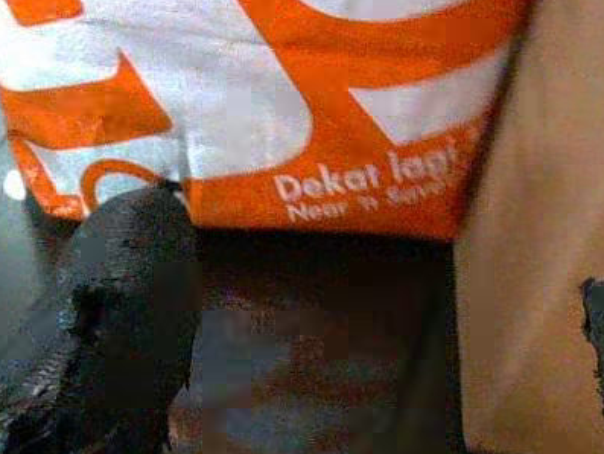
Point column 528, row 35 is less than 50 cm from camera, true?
yes
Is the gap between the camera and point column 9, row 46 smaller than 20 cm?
no
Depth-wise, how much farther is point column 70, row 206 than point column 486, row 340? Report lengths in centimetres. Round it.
10 cm
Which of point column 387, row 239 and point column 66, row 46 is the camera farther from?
point column 387, row 239
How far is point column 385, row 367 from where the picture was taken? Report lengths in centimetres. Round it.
32 cm
